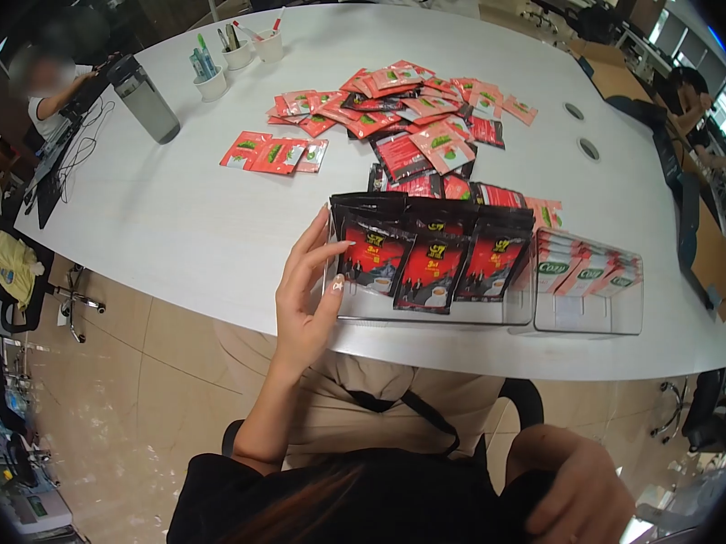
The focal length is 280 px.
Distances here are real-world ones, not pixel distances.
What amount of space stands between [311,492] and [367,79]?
52.1 centimetres

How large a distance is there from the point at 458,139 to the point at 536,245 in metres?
0.187

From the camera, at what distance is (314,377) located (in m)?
0.446

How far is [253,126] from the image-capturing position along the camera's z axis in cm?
40.0

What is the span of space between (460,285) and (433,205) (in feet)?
0.324

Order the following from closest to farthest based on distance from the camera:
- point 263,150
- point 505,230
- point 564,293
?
point 505,230 < point 564,293 < point 263,150

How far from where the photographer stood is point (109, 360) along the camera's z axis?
1.014 m

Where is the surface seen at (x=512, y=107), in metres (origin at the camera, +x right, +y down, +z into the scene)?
(0.285, -0.311, 0.402)

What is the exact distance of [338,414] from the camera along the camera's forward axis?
0.431 meters

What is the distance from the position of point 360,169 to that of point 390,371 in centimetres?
35.9

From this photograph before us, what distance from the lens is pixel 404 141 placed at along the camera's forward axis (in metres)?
0.361

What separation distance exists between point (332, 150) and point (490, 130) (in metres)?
0.256

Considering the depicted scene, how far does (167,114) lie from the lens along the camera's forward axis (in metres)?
0.380

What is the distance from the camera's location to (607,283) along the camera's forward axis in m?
0.264

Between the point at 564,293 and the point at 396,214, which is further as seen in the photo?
the point at 564,293

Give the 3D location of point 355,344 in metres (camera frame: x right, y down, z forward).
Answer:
(-0.008, 0.079, 0.299)

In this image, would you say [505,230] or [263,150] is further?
[263,150]

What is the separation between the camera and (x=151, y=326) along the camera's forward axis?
1.074m

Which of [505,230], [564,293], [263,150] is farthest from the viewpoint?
[263,150]

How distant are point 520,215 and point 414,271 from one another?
12.2 centimetres

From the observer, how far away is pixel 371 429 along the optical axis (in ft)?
1.375

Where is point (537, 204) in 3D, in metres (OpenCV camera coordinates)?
(0.255, -0.097, 0.340)
